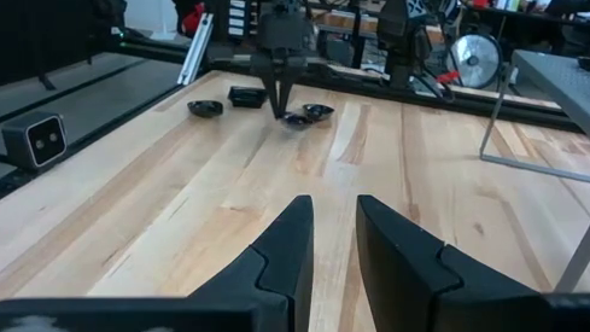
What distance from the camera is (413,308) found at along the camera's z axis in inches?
2.66

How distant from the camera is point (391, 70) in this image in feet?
2.340

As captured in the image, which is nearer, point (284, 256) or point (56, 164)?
point (284, 256)

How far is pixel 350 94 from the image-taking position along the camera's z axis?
0.731 m

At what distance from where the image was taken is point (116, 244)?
1.076ft

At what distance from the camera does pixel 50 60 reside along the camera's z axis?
123.85 inches

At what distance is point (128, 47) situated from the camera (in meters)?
0.815

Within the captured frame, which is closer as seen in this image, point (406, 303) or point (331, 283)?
point (406, 303)

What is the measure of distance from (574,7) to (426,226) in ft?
12.293

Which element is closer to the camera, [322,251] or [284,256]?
[284,256]

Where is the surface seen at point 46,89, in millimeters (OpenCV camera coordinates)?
(-1873, -574, 2978)

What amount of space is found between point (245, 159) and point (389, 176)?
0.572 feet

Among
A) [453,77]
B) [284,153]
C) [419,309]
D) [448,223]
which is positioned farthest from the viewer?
[453,77]

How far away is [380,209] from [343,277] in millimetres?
245

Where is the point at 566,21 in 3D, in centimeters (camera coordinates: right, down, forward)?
(227.8, -121.2, 316.7)

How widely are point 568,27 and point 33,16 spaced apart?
428.6 cm

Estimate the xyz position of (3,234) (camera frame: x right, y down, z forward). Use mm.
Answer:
(-236, 56, 323)

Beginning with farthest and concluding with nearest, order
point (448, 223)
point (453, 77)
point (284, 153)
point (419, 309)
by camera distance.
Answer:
point (453, 77)
point (284, 153)
point (448, 223)
point (419, 309)

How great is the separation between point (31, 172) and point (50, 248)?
0.377 feet

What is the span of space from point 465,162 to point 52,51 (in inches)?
138.31

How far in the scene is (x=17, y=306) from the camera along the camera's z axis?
0.037 m

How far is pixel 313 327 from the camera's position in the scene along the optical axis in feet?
0.916

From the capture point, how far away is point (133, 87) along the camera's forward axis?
120.86 inches
